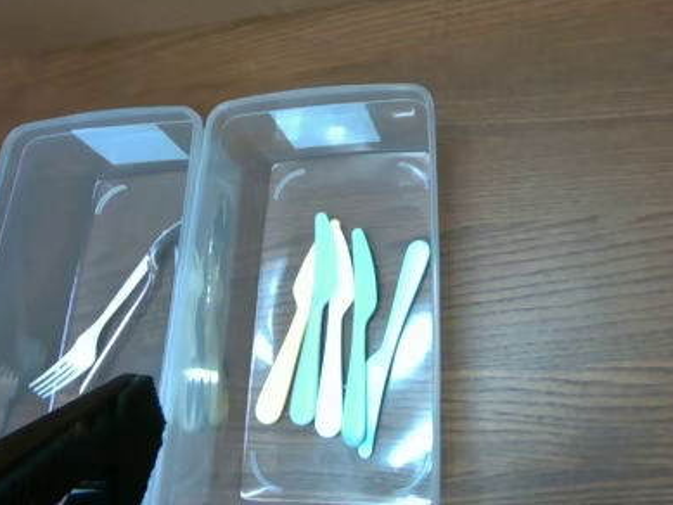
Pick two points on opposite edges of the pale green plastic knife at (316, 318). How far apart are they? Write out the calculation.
Real size ~ 16.7 cm
Edge pixels: (302, 425), (329, 222)
Size in the image = sqrt((329 - 302)**2 + (425 - 222)**2) = 205 px
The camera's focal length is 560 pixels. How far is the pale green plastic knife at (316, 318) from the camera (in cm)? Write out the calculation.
Distance = focal length * real size / size in the image = 560 * 16.7 / 205 = 45.6 cm
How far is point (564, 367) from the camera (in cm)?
43.3
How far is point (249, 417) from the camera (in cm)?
45.6
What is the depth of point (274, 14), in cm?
61.2
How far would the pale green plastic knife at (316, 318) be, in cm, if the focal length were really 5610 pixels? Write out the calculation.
Distance = focal length * real size / size in the image = 5610 * 16.7 / 205 = 457.0 cm
